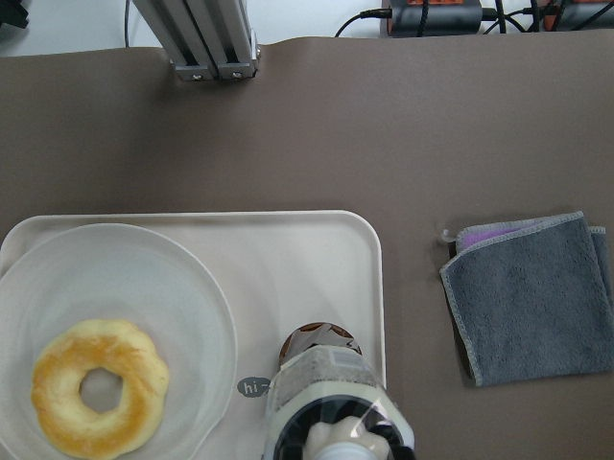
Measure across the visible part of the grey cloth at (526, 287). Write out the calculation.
Physical size ≈ 12.3 cm
Edges: (519, 222), (537, 377)
Apparent size = √((537 − 519)² + (377 − 222)²) = 156 px
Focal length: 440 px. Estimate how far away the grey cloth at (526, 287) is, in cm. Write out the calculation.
Distance = focal length × physical size / apparent size = 440 × 12.3 / 156 = 34.7 cm
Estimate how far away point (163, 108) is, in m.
0.380
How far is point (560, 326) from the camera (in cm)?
35.4
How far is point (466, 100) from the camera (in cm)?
38.0
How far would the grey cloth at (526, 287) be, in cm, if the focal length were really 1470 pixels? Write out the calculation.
Distance = focal length × physical size / apparent size = 1470 × 12.3 / 156 = 115.9 cm
